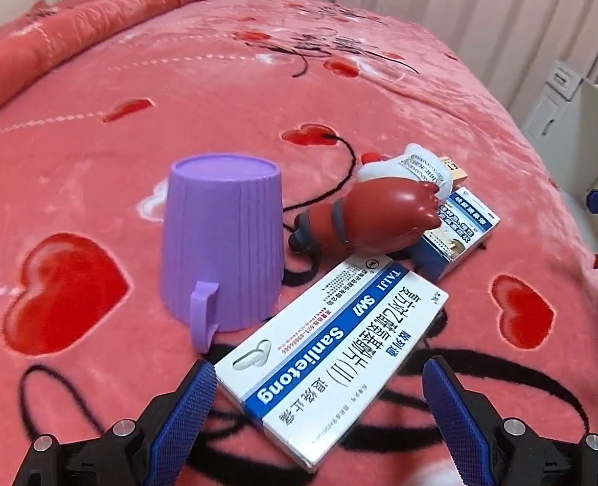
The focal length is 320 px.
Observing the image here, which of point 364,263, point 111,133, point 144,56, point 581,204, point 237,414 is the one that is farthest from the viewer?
point 581,204

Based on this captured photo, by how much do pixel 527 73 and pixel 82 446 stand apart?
225.5 cm

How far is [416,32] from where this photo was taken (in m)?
0.872

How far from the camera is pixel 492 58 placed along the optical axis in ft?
4.509

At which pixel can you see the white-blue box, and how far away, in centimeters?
[335, 343], 12.7 centimeters

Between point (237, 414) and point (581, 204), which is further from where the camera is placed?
point (581, 204)

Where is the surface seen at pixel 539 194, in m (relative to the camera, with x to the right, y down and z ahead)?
(0.272, -0.066, 0.281)

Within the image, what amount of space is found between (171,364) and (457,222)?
0.595ft

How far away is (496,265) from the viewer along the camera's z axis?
195 mm

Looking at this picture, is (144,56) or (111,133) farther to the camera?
(144,56)

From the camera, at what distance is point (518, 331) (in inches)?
6.33

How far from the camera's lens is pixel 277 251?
6.19 inches

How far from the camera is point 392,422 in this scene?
0.122m

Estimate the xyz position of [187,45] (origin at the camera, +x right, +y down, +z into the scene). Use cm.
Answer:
(-20.8, -37.3, 47.4)

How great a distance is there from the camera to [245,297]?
0.478 ft

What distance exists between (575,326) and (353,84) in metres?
0.369

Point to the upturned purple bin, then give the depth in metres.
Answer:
(223, 246), 0.137 metres

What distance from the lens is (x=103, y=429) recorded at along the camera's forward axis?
10.3 cm

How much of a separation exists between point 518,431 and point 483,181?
0.855 ft
